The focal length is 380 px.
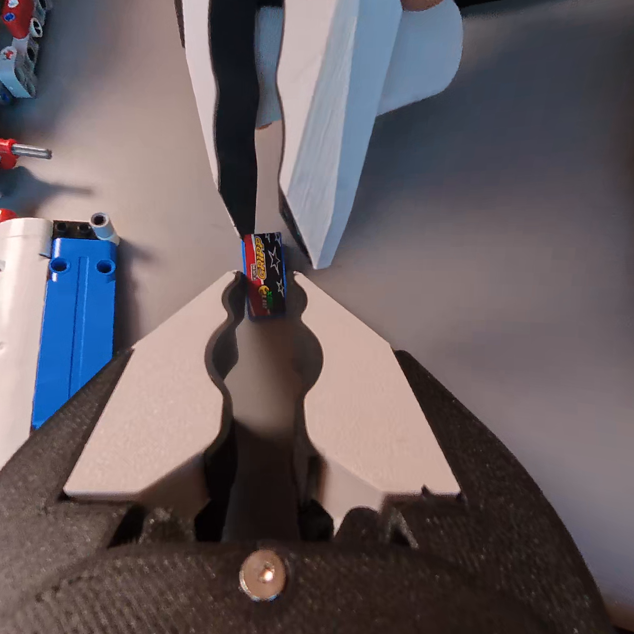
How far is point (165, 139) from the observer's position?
0.167m

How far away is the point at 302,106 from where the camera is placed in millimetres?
89

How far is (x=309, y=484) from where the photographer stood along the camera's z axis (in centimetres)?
7.5

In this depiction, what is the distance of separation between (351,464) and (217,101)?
11.1 centimetres

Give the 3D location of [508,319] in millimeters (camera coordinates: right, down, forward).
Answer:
(72, 1, 160)

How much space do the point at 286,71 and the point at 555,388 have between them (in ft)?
0.465

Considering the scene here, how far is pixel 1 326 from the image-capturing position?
0.397 ft

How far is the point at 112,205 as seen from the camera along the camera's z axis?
0.517 ft

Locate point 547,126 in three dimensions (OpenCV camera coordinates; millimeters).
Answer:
(98, -84, 183)

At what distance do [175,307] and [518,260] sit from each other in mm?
140

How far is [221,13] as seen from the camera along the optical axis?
0.109 metres

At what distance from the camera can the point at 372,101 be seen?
90 millimetres

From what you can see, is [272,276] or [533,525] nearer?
[533,525]

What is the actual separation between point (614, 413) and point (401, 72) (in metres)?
0.139

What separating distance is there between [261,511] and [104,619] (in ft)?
0.320

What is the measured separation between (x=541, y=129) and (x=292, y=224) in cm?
13.9

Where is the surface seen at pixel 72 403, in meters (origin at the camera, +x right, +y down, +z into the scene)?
(-0.051, 0.018, 0.074)

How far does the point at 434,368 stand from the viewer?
0.502 ft

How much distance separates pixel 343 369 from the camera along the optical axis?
91mm

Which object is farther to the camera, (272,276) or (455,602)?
(272,276)
